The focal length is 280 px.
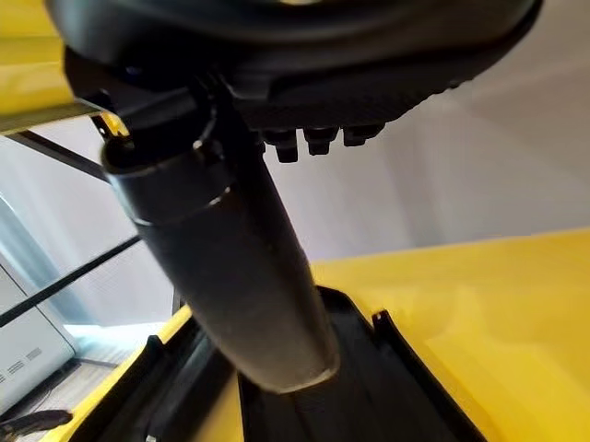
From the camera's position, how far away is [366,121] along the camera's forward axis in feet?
0.22

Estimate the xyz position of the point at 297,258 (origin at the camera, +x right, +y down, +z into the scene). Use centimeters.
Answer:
(0.1, 0.8, 7.6)

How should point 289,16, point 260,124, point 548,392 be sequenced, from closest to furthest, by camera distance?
point 289,16 < point 260,124 < point 548,392

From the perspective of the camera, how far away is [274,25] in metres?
0.05

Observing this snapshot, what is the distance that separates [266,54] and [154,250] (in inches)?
1.82

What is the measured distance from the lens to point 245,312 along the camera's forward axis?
0.229 feet

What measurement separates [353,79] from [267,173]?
0.093 feet

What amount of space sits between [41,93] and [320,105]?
0.29 m

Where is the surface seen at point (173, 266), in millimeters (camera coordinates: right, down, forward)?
(-27, 8, 63)

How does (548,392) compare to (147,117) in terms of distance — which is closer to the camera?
(147,117)

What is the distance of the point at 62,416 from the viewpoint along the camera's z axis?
0.29 metres

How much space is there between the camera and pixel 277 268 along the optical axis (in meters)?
0.07

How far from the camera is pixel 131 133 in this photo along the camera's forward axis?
57 mm

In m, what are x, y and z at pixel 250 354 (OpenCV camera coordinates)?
(-0.012, 0.034, 0.077)

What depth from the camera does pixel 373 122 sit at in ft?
0.22

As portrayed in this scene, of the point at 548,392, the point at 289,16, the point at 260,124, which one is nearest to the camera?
the point at 289,16

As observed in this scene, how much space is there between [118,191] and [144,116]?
1.6 centimetres

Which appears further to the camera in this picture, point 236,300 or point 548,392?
point 548,392

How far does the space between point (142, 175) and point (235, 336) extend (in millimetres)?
45

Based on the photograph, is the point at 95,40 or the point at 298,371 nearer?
the point at 95,40

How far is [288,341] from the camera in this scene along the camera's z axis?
0.08 metres

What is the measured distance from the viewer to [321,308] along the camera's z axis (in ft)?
0.29
